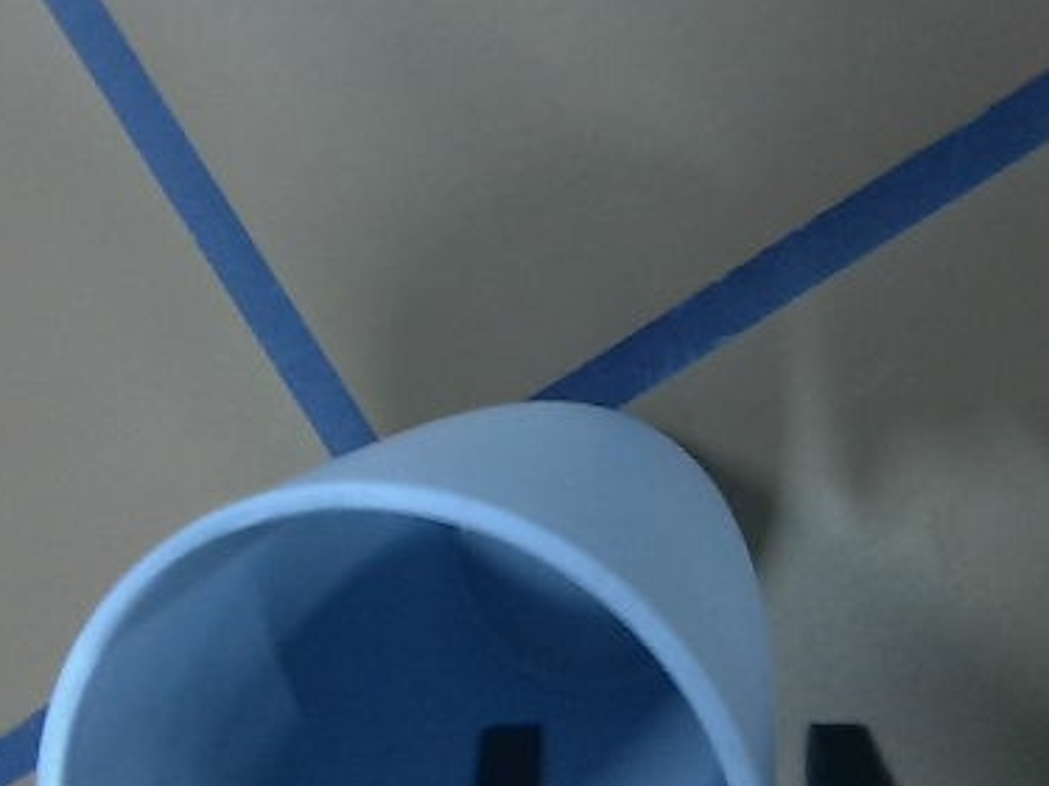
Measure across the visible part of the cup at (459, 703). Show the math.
Real span ≈ 8.4 cm
Endpoints: (51, 703), (770, 703)
Span in pixels = 770 - 51 = 719 px
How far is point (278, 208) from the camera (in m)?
0.241
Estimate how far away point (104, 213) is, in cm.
24.6
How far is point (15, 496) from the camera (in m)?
0.260
